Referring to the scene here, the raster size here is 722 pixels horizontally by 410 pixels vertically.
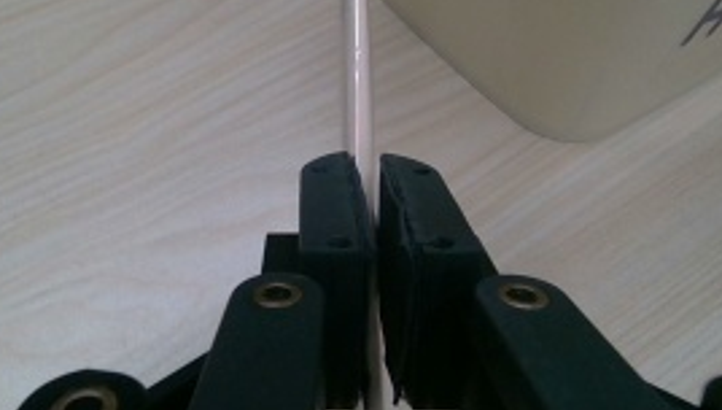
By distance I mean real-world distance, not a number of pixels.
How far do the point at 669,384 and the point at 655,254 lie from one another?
42 millimetres

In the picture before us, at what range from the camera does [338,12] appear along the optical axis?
0.259 m

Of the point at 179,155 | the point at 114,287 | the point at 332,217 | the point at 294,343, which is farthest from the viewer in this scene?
the point at 179,155

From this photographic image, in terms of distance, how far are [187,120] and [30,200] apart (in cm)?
6.3

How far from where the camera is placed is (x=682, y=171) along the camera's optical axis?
0.218 m

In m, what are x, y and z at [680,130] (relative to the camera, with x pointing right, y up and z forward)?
(0.120, 0.028, 0.228)

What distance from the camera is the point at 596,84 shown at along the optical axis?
0.195 metres

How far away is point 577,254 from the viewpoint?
0.649 ft

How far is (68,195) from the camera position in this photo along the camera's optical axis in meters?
0.202

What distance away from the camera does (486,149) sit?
21.9cm

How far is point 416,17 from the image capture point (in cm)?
24.4

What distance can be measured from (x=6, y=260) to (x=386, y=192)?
15.3cm

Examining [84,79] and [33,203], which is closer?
[33,203]

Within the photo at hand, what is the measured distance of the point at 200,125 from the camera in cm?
22.1

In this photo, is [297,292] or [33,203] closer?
[297,292]

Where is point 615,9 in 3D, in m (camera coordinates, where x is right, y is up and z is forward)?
(0.071, 0.055, 0.168)

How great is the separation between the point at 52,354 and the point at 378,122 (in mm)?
136

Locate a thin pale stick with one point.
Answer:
[359,25]
